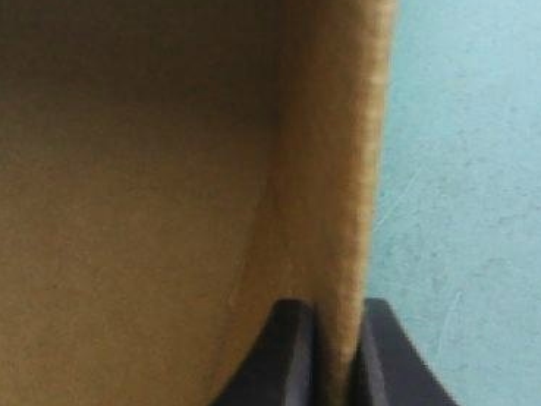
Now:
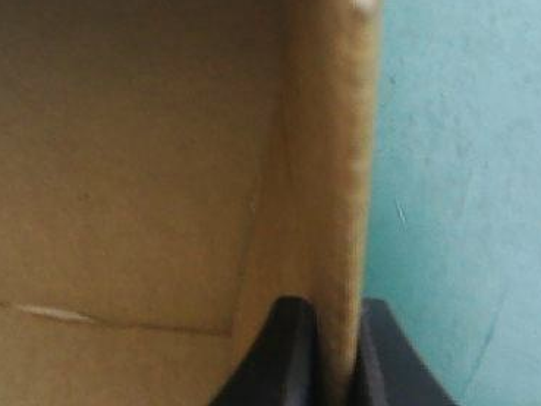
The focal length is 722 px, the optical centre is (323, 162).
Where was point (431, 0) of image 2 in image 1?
[408, 141]
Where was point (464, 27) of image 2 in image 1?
[439, 168]
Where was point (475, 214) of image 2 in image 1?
[449, 352]
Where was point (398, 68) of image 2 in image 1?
[374, 200]
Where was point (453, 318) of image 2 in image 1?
out of view
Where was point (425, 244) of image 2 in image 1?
hidden
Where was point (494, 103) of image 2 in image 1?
[468, 241]
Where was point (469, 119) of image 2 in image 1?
[444, 255]
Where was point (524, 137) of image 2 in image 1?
[497, 277]
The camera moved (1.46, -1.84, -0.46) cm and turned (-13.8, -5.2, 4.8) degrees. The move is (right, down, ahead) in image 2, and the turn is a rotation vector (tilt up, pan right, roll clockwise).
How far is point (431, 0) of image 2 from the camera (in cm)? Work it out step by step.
Match in image 1: (408, 141)
Lens distortion: small
Without the rotation = (408, 141) rotated by (13.8, 5.2, -4.8) degrees = (470, -50)
Disparity in y = -50 - 0 = -50 px
Pixels from centre = -50 - 162 = -212 px
Depth = (focal length * move down - pixels from centre * move ahead) / disparity = (722 * (-1.84) - (-212) * (-0.46)) / (-50) = (-1328.48 - 97.52) / (-50) = -1426 / (-50) = 28.5 cm
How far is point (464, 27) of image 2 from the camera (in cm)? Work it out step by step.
Match in image 1: (439, 168)
Lens distortion: small
Without the rotation = (439, 168) rotated by (13.8, 5.2, -4.8) degrees = (505, -24)
Disparity in y = -24 - 27 = -51 px
Pixels from centre = -24 - 162 = -186 px
Depth = (focal length * move down - pixels from centre * move ahead) / disparity = (722 * (-1.84) - (-186) * (-0.46)) / (-51) = (-1328.48 - 85.56) / (-51) = -1414.04 / (-51) = 27.7 cm
